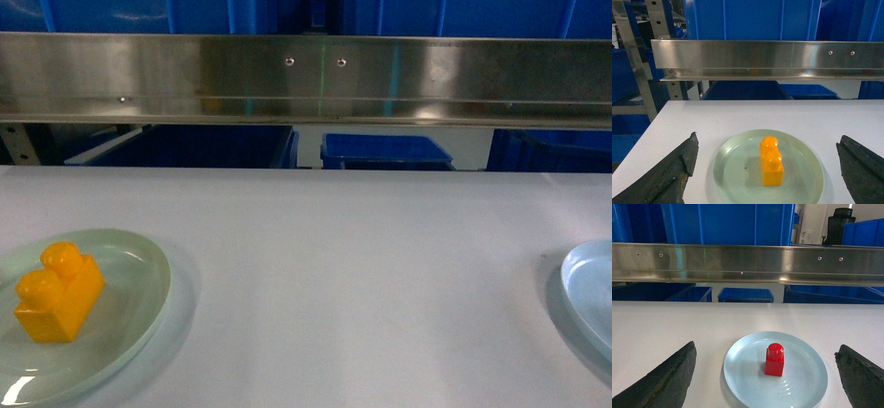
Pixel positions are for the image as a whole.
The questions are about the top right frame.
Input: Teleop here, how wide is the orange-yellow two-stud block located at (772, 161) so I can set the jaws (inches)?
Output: around 1.4 in
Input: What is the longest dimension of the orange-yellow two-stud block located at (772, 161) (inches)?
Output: around 3.1 in
